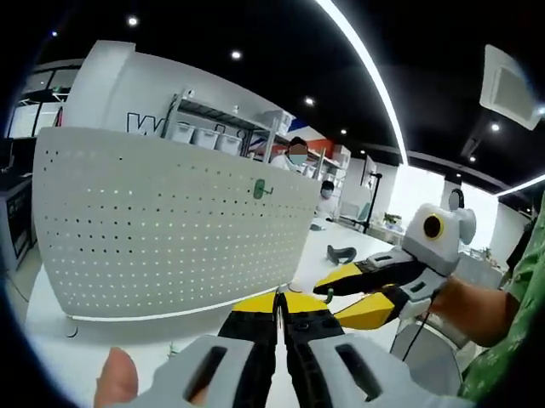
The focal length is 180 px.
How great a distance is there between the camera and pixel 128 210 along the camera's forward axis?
0.703ft

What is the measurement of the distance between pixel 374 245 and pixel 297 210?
50.91 inches

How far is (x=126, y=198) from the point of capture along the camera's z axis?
208mm

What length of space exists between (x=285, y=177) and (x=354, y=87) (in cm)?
296.5

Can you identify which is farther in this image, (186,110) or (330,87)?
(330,87)

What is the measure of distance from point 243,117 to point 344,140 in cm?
368.8

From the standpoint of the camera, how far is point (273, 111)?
2831 millimetres

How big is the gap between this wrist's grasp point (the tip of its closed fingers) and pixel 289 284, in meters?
0.53

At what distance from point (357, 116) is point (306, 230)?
151.35 inches

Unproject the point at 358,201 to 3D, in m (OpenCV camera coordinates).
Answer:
(2.441, -0.203, 5.042)

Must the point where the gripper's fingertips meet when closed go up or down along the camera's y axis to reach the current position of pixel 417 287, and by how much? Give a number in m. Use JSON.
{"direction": "down", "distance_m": 0.021}

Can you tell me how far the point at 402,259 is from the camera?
0.516 feet

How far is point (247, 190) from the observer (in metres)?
0.37

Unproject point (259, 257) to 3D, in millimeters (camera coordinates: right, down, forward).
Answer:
(-46, 129, 456)

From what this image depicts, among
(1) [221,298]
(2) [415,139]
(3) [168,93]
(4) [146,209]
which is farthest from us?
(2) [415,139]

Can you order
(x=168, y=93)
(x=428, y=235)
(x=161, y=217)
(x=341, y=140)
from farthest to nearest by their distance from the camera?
1. (x=341, y=140)
2. (x=168, y=93)
3. (x=161, y=217)
4. (x=428, y=235)

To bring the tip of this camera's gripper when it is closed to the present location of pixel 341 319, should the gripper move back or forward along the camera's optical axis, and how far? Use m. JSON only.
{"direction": "back", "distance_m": 0.020}

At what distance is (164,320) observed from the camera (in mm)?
286

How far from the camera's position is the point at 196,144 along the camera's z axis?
1.95 m

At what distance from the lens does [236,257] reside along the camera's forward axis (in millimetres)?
401

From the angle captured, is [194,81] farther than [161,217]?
Yes

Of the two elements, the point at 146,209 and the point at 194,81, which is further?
the point at 194,81

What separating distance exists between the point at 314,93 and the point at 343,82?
2.412 feet

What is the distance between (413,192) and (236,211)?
589.8 cm

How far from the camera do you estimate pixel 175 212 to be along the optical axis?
0.28 metres

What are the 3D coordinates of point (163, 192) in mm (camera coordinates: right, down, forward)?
(-184, -26, 253)

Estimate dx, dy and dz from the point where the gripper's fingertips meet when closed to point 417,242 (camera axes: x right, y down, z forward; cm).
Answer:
(15.9, -1.3, 2.8)
